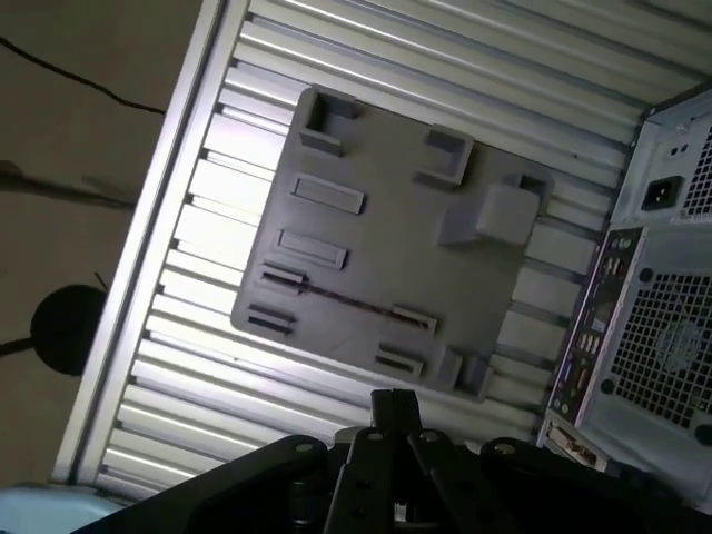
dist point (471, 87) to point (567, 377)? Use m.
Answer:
0.251
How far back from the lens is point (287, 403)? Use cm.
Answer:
37.0
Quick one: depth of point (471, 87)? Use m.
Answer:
0.366
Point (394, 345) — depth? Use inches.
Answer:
14.3
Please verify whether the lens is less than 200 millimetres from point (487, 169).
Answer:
no
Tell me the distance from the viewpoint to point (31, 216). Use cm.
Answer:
115.9
